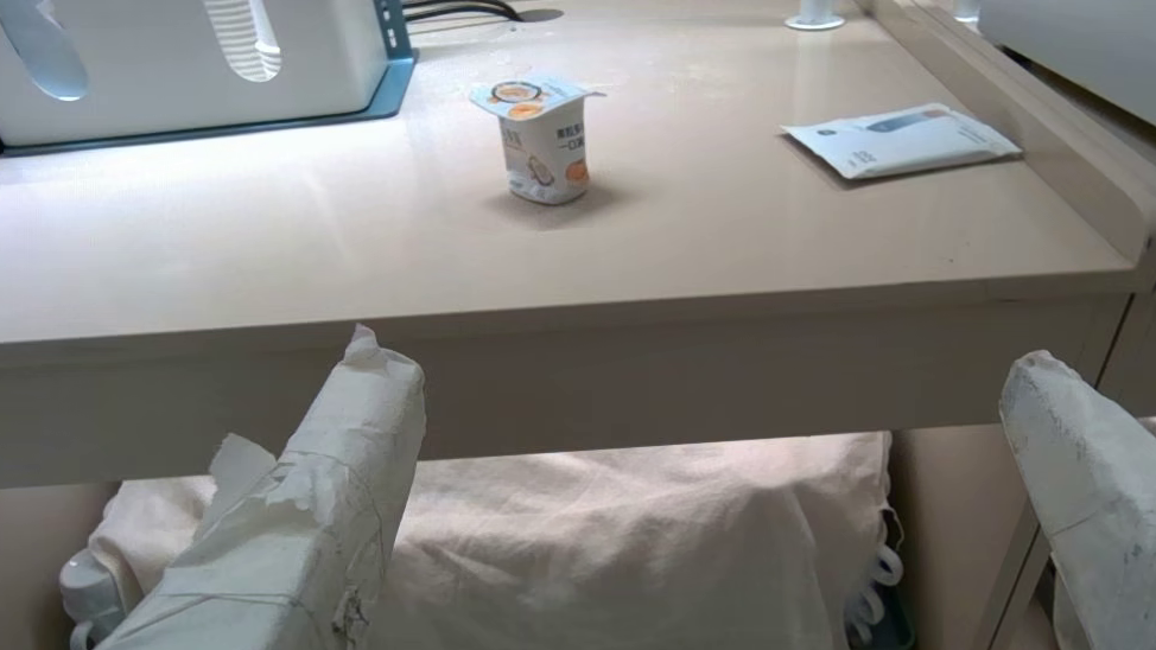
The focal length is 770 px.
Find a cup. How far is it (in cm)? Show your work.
Location: (541, 140)
Endpoints: (527, 200), (530, 77)
Apparent span = sqrt((530 - 527)^2 + (200 - 77)^2) = 123 px
Physical span ≈ 7.1 cm
Distance from the camera = focal length * physical span / apparent span = 770 * 7.1 / 123 = 44.4 cm
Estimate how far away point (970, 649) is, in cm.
61.9
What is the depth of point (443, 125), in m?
0.584
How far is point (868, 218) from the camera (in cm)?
42.6
